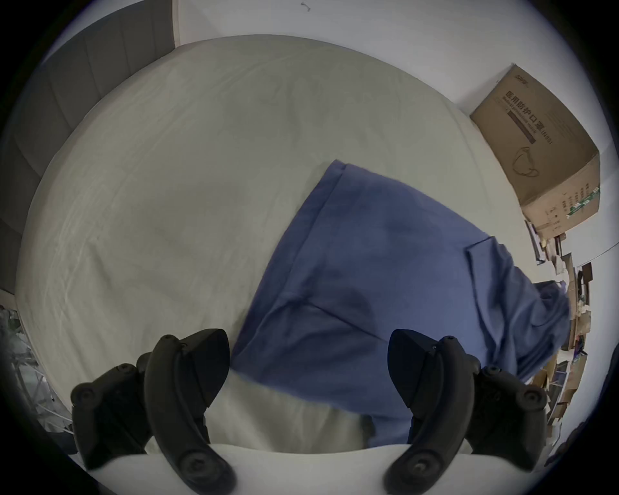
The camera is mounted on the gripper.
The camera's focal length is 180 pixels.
Between the spot at (267, 316) and the spot at (458, 261), what's closest to the camera?
spot at (267, 316)

Could you estimate how far the spot at (343, 302) is from the camera, in millimetres? Number only.
121

Estimate the camera's range to the spot at (285, 89). (Unit: millimetres) Number only.
191

Tell me the distance between the camera and the spot at (338, 89). (Unit: millimetres) Number only.
219

Distance of the spot at (289, 203) from the lens, in millimetres? Number only.
133

Looking at this photo, what's the depth of the spot at (181, 283), in millimetres? Number only.
100

